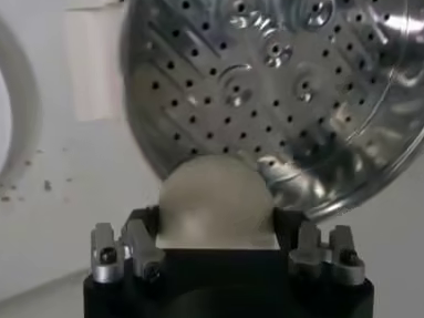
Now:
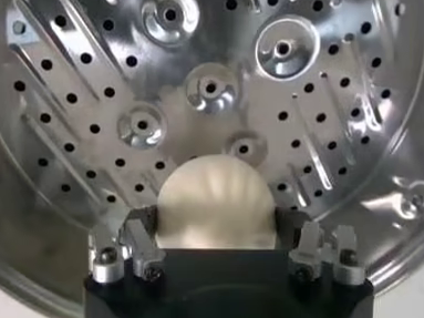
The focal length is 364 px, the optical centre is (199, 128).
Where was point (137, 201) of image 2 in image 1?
[242, 145]
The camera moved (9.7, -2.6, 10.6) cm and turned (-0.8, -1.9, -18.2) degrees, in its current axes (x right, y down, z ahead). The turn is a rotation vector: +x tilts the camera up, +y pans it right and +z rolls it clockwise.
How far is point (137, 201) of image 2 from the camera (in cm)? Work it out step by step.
Same point in image 1: (242, 145)
Lens distortion: small
Corrected for the turn = (242, 145) rotated by (0.8, 1.9, 18.2) degrees = (247, 155)
Disparity in x = 247 - 137 = 110 px
Pixels from centre = 247 - 199 = 48 px
Depth = (focal length * move right - pixels from centre * move ahead) / disparity = (364 * 9.7 - 48 * 10.6) / 110 = (3530.8 - 508.8) / 110 = 3022 / 110 = 27.5 cm
